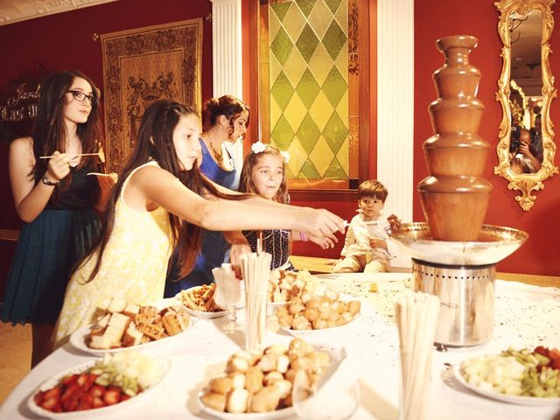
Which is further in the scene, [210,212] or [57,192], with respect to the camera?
[57,192]

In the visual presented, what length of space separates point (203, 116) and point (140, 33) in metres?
2.92

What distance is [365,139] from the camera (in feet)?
15.8

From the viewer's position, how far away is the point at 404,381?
954 millimetres

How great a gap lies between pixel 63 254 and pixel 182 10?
12.7 ft

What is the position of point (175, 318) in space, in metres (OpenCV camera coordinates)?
(-0.31, 0.32, 1.51)

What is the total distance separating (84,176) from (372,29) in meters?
3.11

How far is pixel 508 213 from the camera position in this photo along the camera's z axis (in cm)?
431

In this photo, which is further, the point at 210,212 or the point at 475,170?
the point at 210,212

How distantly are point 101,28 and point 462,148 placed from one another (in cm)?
611

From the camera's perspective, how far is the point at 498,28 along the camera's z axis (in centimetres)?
419

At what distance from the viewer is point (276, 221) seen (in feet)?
5.46

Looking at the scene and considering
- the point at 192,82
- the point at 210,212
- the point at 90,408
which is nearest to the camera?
the point at 90,408

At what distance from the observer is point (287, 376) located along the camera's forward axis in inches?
42.1

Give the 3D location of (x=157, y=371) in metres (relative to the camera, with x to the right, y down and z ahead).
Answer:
(-0.28, 0.37, 1.19)

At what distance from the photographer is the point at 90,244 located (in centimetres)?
280

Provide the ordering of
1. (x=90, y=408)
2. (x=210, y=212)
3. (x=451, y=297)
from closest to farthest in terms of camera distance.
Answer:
(x=90, y=408) < (x=451, y=297) < (x=210, y=212)

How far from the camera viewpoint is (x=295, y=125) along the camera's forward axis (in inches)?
202

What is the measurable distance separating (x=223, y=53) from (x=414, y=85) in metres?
1.98

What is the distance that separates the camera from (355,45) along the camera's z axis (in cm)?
477

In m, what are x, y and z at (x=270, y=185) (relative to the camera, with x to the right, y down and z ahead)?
(-0.06, -0.15, 3.09)

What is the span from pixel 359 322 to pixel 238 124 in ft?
7.23

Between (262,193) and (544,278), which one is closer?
(262,193)
